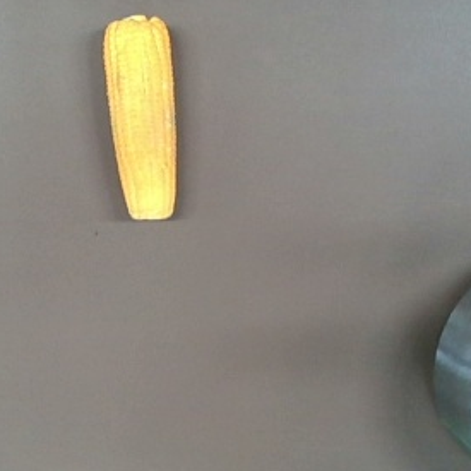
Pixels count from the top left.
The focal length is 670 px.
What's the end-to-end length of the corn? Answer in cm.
15.1cm
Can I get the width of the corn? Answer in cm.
4.8cm
